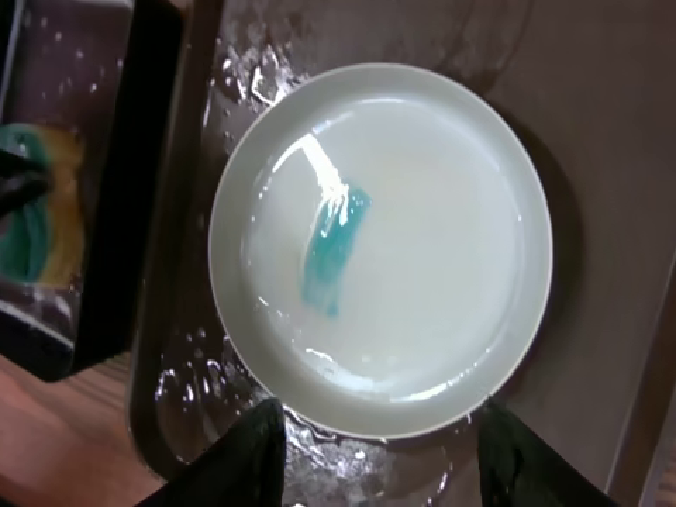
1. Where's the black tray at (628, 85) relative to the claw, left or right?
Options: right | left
right
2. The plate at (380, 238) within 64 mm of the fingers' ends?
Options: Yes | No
No
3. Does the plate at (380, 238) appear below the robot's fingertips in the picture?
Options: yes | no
no
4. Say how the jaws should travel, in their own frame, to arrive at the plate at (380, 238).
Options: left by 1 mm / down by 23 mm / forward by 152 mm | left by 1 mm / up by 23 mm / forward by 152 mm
left by 1 mm / down by 23 mm / forward by 152 mm
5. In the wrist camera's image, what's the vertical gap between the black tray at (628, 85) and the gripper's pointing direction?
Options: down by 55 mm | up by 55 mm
up by 55 mm
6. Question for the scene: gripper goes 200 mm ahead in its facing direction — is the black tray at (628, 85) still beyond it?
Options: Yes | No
No
